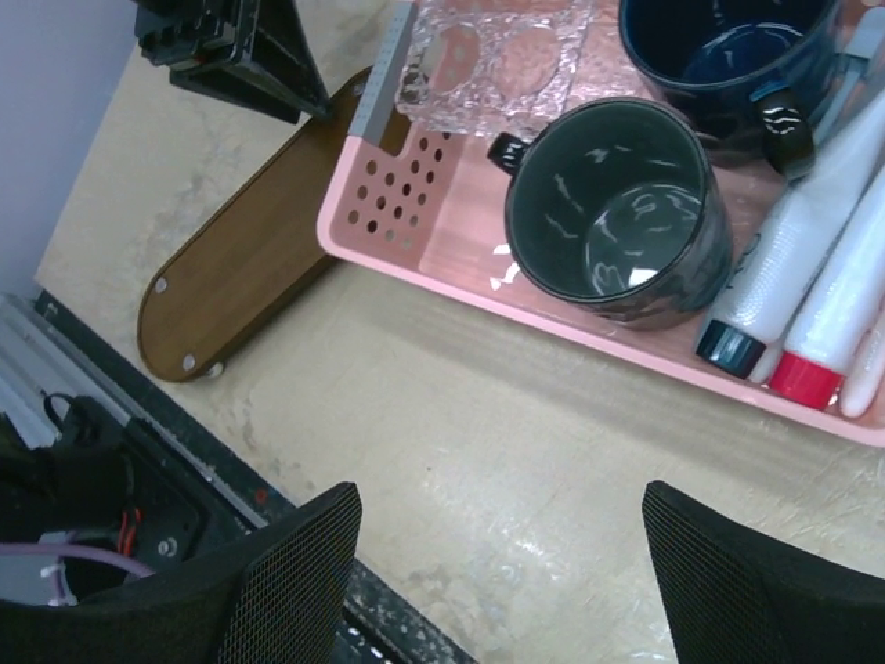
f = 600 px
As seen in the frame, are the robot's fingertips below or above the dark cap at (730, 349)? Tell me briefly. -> The robot's fingertips appear below the dark cap at (730, 349) in the frame.
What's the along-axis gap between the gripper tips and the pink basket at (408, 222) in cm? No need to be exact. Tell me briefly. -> 24 centimetres along the approach axis.
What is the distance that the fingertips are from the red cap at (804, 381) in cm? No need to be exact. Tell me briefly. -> Roughly 18 centimetres.
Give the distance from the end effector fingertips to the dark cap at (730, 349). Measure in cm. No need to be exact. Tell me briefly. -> Close to 16 centimetres.
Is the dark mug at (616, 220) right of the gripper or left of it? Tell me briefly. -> Right, no doubt.
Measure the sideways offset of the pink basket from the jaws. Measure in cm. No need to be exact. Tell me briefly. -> From here, 6 centimetres left.
